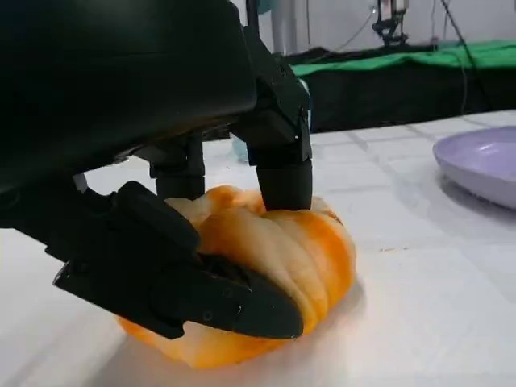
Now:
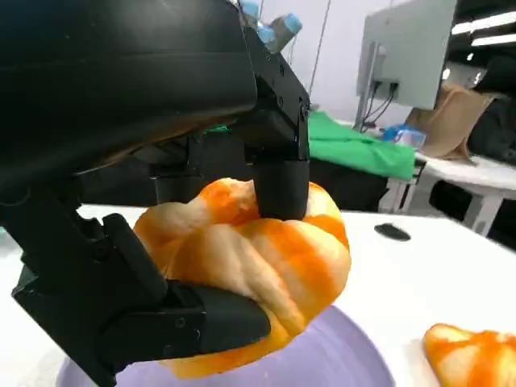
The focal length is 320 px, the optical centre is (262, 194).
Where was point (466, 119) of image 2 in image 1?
out of view
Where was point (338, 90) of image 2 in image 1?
[482, 17]
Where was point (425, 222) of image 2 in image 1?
out of view
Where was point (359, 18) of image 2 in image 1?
out of view
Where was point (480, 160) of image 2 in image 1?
out of view
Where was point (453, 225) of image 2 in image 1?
out of view
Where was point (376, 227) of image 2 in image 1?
out of view
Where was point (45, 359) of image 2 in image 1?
[400, 189]
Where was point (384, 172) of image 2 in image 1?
out of view
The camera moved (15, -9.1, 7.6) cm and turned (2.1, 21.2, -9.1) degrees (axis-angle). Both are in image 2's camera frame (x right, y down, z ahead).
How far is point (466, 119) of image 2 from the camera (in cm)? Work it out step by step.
Match in image 1: out of view, so can't triangulate
Estimated depth ~ 95.8 cm
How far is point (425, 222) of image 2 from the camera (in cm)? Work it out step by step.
Match in image 1: out of view, so can't triangulate
Estimated depth ~ 60.5 cm
